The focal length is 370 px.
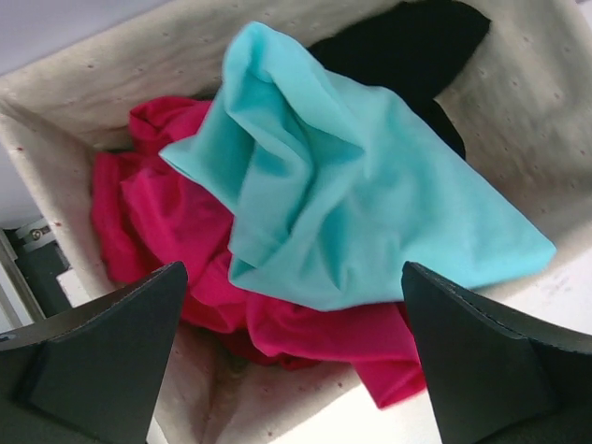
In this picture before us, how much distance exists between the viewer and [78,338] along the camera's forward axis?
77mm

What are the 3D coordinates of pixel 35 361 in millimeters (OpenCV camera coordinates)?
(-47, 25, 65)

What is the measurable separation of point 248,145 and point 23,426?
0.546ft

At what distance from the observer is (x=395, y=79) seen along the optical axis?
12.95 inches

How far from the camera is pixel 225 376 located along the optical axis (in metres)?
0.289

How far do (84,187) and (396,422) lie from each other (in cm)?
37.1

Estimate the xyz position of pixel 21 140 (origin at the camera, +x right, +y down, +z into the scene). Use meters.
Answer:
(-0.152, -0.045, 0.202)

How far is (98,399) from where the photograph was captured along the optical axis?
8.5 centimetres

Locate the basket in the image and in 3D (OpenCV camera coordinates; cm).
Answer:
(79, 73), at (-12.5, -8.6, 21.1)

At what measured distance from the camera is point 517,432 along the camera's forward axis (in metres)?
0.073

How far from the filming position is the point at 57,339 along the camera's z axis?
0.073 metres

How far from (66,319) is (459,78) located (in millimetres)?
370

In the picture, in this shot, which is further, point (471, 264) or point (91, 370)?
point (471, 264)

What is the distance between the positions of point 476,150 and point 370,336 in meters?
0.274

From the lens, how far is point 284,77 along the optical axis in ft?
0.559

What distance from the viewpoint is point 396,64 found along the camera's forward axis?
32.5 centimetres

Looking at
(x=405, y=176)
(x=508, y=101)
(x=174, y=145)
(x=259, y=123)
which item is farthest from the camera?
(x=508, y=101)

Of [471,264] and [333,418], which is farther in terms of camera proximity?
[333,418]
